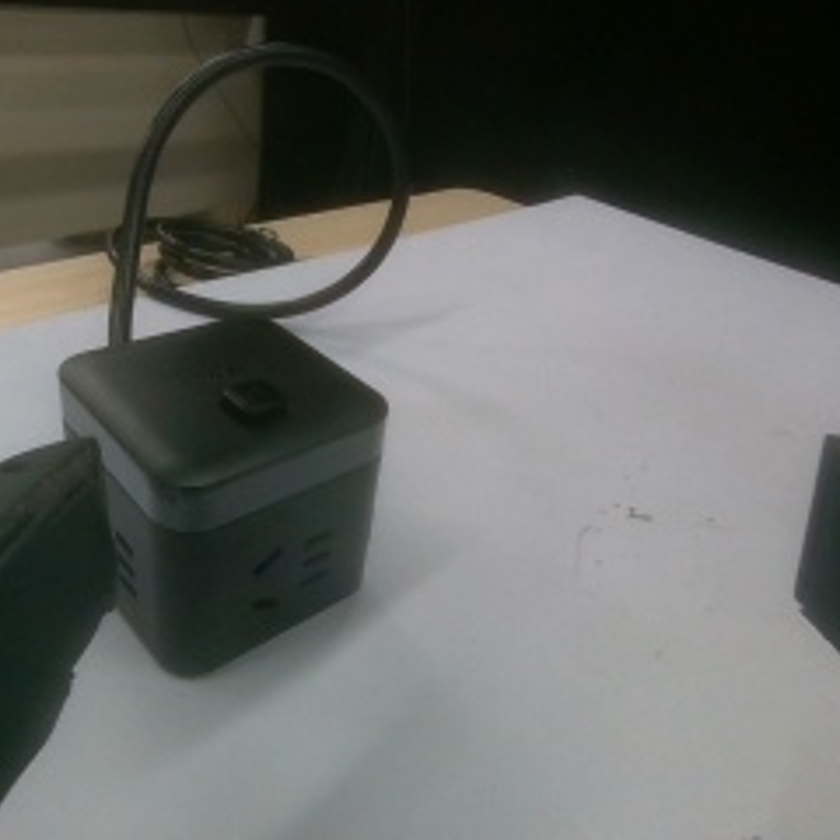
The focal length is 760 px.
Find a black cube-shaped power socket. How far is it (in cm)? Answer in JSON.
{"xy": [236, 428], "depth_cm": 16.1}
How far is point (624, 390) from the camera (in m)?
0.322
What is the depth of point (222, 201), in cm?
176.8
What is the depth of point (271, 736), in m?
0.165
